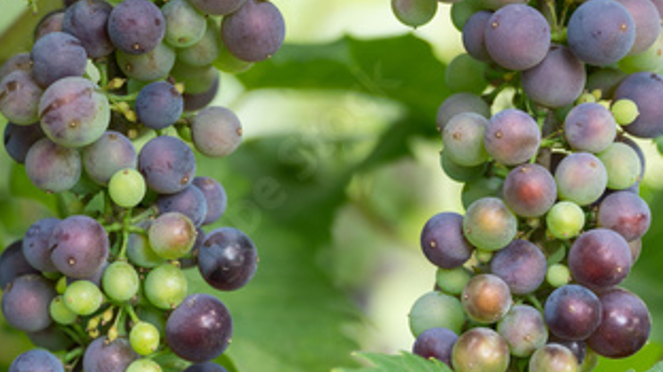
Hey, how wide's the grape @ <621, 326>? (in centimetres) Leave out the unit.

1.5

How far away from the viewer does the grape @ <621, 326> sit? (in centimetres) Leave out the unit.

34.4

